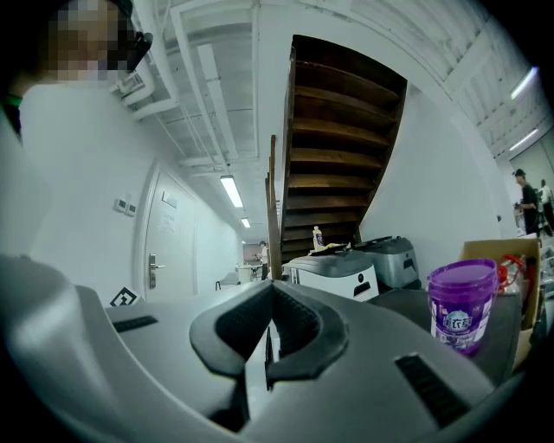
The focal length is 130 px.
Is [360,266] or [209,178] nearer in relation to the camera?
[360,266]

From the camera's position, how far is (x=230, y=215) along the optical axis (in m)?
4.165

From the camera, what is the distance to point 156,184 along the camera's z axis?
3.710ft

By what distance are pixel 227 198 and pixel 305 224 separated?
2386 mm

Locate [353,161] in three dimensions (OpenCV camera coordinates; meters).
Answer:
(0.845, -0.622, 1.226)

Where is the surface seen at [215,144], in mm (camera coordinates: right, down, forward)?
(-698, -863, 1309)

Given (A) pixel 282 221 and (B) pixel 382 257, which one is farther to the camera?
(A) pixel 282 221

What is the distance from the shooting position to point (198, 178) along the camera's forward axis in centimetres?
221.3

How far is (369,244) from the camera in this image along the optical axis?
3.697 feet

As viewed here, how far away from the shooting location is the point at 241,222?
4.171 metres

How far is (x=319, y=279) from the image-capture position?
0.681 m

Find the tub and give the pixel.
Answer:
(464, 305)

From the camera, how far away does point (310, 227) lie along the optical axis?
78.37 inches

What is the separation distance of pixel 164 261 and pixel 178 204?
798mm

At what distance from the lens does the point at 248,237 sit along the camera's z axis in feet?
13.828

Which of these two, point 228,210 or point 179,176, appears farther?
point 228,210

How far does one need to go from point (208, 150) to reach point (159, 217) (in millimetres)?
999

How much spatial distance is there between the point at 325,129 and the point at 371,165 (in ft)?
2.415
